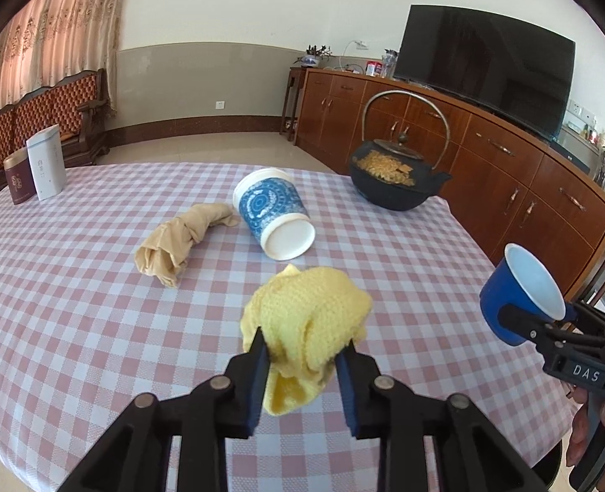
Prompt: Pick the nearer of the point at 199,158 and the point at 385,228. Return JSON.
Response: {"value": "point at 385,228"}

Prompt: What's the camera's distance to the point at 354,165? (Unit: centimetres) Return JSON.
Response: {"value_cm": 37.8}

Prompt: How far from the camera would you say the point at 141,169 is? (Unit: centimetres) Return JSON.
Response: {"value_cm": 39.6}

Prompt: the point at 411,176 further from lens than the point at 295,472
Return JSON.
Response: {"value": true}

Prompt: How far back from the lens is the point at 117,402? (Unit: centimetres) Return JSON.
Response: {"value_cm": 11.2}

